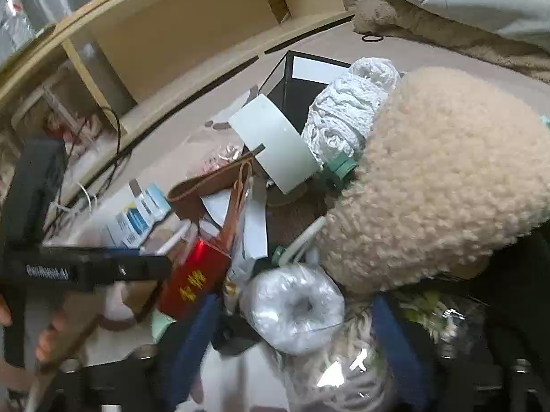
Does a band rising from the image's bottom edge touch the wrapped roll before it touches the fleece hat?
Yes.

Of the fleece hat or the wrapped roll, which would a right-moving sweep hit last?
The fleece hat.

If the photo were cut vertically halfway between the fleece hat and the wrapped roll, would the wrapped roll be on the right or left piece?
Left.

Discarding the one that sits lower in the picture, which of the fleece hat or the wrapped roll is kept?
The fleece hat.

